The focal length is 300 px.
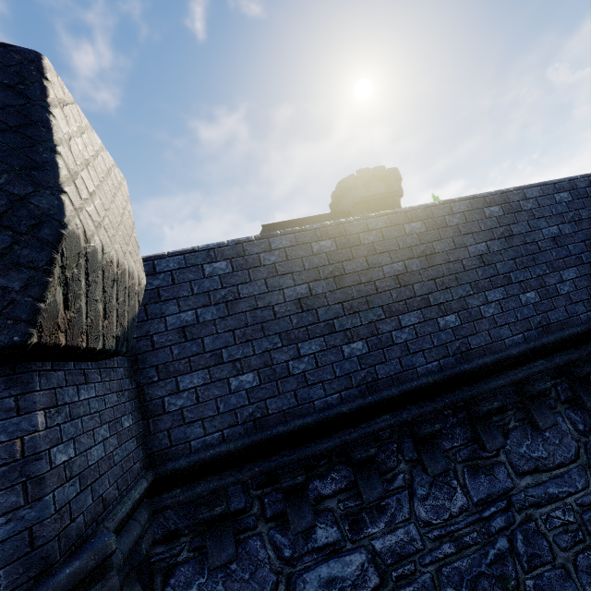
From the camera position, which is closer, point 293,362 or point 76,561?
point 76,561

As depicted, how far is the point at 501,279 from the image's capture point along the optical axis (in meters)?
4.61

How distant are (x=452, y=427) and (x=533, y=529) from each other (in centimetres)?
183

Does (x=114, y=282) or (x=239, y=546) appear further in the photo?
(x=239, y=546)

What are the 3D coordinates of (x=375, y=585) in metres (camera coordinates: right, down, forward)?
(1.04, 3.78, 3.84)

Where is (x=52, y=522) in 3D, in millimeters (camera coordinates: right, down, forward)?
(-1410, 1313, 1712)

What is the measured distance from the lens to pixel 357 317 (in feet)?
13.4

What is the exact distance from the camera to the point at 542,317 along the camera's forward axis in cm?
459

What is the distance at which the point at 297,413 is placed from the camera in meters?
3.67

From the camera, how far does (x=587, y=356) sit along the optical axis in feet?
15.5

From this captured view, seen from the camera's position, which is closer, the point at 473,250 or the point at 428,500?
the point at 428,500

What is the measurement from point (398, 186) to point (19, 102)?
4154 centimetres

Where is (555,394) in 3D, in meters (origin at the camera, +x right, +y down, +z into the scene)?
(4.30, 1.64, 4.89)

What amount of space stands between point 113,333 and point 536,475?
6.10m

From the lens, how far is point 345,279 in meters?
4.17

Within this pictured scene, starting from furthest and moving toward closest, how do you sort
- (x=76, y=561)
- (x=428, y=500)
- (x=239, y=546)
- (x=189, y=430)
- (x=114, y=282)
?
(x=428, y=500) → (x=239, y=546) → (x=189, y=430) → (x=114, y=282) → (x=76, y=561)

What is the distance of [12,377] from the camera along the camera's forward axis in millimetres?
1764

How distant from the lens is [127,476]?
2.74 meters

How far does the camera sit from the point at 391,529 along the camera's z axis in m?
4.02

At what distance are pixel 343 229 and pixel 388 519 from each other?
4085 millimetres

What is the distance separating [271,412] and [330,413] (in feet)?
2.41

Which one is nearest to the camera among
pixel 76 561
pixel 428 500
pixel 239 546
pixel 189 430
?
pixel 76 561

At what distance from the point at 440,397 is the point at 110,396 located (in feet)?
13.2
